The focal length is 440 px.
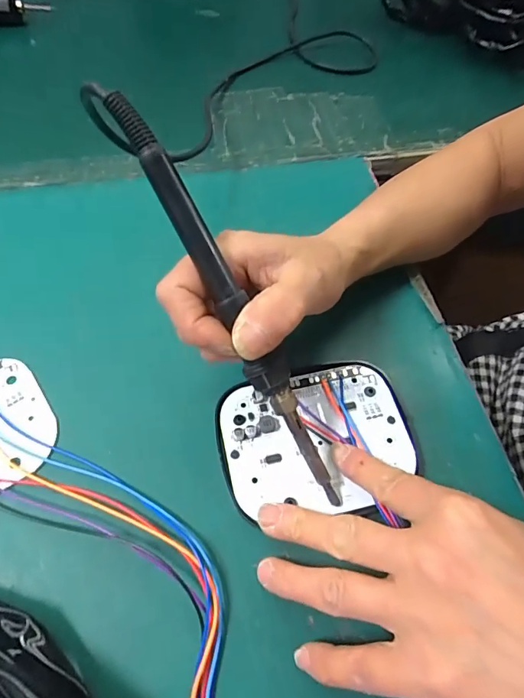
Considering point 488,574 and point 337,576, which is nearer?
point 488,574

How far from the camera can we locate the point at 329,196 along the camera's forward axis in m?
0.40

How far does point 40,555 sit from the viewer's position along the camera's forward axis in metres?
0.23

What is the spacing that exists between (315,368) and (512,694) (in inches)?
6.88

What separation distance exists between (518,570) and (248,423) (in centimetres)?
14.8

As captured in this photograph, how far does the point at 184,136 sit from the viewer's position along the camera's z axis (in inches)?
25.71

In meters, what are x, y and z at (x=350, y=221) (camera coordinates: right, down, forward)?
(0.056, -0.080, 0.277)

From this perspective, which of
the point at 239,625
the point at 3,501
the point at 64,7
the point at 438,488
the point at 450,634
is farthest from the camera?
the point at 64,7

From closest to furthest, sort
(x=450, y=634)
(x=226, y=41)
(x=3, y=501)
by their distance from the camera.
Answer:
(x=450, y=634), (x=3, y=501), (x=226, y=41)

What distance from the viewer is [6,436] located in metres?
0.26

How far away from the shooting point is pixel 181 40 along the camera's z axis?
0.58 metres

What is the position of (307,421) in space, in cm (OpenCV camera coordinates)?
(2.7, 4.3, 25.8)

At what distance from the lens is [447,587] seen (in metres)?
0.16

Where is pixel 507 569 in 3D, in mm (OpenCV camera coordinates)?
(86, 77, 154)

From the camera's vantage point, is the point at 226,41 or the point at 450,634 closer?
the point at 450,634

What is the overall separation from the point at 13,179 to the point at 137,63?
0.32 metres

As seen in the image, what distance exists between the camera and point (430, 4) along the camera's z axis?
54.7 cm

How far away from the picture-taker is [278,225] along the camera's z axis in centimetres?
40.3

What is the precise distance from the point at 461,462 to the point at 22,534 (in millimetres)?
243

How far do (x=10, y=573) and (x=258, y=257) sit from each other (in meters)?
0.20

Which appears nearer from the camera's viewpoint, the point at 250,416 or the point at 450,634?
the point at 450,634

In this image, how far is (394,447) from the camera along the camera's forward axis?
0.25 meters

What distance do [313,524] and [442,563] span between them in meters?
0.07
